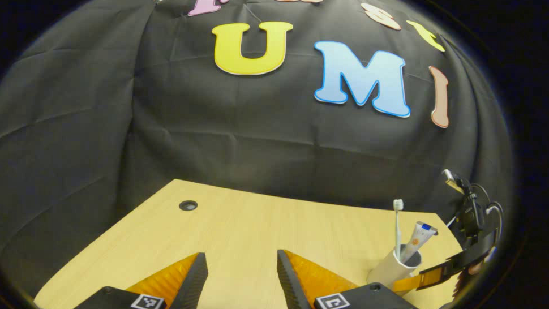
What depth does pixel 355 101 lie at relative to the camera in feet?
2.281

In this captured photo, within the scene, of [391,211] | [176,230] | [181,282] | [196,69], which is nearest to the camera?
[181,282]

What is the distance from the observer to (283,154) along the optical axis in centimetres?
75.9

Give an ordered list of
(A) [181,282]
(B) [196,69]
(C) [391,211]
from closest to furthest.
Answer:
(A) [181,282] < (C) [391,211] < (B) [196,69]

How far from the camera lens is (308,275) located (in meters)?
0.093

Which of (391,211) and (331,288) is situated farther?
(391,211)

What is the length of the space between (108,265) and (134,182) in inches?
31.79

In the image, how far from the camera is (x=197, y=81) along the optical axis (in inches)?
29.23

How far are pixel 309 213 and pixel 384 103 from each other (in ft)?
1.998

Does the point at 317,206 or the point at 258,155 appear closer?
the point at 317,206

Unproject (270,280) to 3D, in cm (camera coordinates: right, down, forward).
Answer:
(0.4, 29.0, 28.7)

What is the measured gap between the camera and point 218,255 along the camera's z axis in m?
0.341

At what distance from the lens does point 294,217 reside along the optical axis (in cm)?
54.7

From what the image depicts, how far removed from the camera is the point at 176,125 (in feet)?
2.555

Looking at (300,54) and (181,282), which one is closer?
(181,282)

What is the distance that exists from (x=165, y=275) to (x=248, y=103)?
746 mm

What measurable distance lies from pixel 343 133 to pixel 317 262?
1.851ft

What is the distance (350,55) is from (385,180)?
64.6 centimetres

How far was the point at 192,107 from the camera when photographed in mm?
761

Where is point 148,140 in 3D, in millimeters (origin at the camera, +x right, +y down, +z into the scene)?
(-666, -112, 800)

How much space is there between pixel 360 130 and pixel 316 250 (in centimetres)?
56.5

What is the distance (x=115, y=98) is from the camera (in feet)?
2.135

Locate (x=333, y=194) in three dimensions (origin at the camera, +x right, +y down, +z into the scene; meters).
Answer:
(0.269, 0.194, 0.762)
